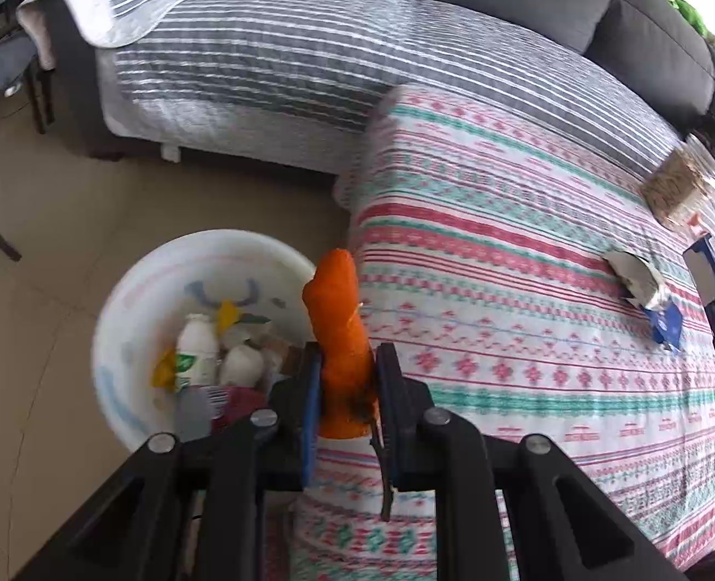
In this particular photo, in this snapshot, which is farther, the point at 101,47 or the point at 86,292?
the point at 86,292

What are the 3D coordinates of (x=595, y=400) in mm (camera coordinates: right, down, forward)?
(191, 92, 210)

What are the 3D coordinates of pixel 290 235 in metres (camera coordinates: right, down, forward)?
(-0.127, -0.103, 0.625)

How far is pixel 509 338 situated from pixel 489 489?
0.192 metres

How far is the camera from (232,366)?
0.921 feet

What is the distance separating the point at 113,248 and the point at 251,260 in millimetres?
500

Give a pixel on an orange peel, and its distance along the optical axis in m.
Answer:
(341, 340), 0.110 m

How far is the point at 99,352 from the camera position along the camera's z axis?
18.4 cm

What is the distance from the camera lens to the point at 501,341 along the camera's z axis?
0.224 metres

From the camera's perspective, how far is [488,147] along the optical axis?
1.116 feet

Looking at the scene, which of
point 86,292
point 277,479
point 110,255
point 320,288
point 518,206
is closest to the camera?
point 277,479

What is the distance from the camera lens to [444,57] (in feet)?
1.261

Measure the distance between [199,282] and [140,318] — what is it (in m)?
0.065

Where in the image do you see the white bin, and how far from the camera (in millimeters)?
(144,275), 225 millimeters

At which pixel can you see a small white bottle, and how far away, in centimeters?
(194,352), 26.2 centimeters

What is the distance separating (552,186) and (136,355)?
458 millimetres

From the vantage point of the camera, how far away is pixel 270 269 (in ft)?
0.840

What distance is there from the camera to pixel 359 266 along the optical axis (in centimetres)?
24.8

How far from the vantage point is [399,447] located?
0.072m

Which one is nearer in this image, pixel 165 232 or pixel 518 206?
pixel 518 206
